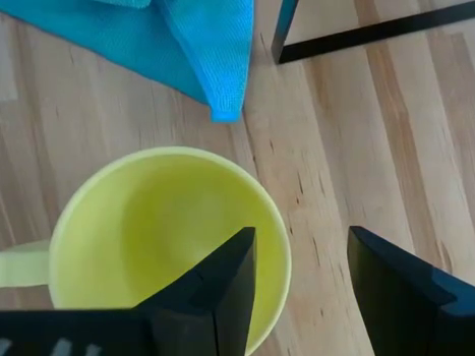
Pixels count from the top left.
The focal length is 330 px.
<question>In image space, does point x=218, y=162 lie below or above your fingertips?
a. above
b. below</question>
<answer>a</answer>
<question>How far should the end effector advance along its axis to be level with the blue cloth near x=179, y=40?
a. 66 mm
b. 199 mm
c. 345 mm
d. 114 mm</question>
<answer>d</answer>
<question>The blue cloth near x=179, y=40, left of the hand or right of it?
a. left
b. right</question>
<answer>a</answer>
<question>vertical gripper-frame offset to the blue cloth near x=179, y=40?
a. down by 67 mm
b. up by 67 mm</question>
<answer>b</answer>
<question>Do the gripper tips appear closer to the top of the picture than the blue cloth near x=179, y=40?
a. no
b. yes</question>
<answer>a</answer>
